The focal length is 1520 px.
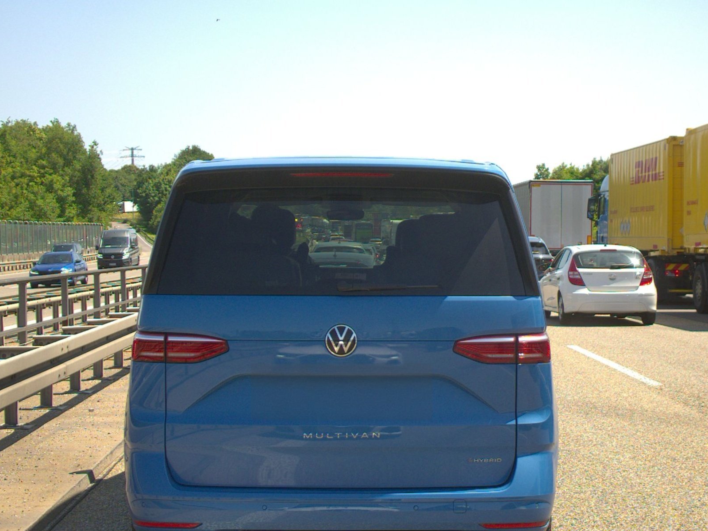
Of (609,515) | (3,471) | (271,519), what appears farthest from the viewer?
(3,471)

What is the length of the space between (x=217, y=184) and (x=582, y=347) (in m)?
15.8

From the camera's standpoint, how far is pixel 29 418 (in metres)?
11.4

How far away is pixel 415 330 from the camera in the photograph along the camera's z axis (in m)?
6.14

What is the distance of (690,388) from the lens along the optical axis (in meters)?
15.7

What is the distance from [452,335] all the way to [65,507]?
3.02 meters

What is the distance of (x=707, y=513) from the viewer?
8426 millimetres

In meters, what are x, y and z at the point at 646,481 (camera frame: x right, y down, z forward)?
(1.86, 1.36, 9.63)

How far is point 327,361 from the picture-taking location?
611 cm

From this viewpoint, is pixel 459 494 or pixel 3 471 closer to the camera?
pixel 459 494

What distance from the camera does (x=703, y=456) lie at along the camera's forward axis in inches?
417

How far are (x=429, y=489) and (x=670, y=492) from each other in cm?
347

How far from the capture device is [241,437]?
6140 mm

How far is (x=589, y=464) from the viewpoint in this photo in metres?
10.3

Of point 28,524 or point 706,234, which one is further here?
point 706,234

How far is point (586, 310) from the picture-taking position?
89.8 feet

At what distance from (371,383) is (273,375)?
0.40 m

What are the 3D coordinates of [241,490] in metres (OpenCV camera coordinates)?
(-0.46, 0.91, 6.16)

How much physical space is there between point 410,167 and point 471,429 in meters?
1.26

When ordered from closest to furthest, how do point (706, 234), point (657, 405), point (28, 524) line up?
1. point (28, 524)
2. point (657, 405)
3. point (706, 234)

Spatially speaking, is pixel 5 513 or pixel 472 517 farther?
pixel 5 513

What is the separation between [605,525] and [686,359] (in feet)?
38.7

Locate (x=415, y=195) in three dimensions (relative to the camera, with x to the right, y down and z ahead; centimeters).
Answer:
(25, -29, 627)
